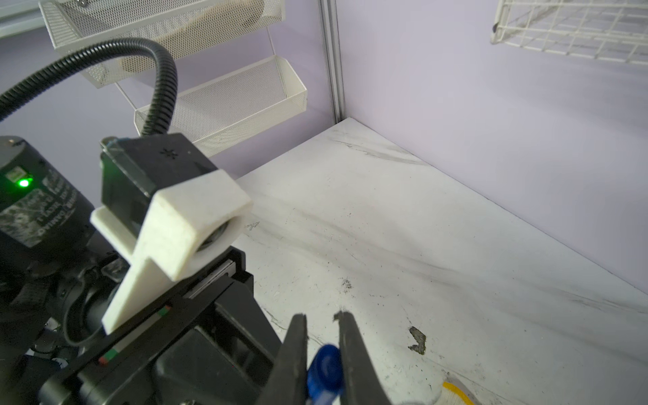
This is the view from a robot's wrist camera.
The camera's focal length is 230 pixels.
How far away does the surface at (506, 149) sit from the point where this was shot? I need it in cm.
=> 36.4
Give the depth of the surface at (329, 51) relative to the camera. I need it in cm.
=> 61.4
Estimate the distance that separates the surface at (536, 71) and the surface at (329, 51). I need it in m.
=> 0.463
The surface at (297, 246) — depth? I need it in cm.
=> 44.7
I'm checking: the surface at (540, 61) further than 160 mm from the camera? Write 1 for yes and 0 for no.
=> 1
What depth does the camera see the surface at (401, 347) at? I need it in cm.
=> 30.9
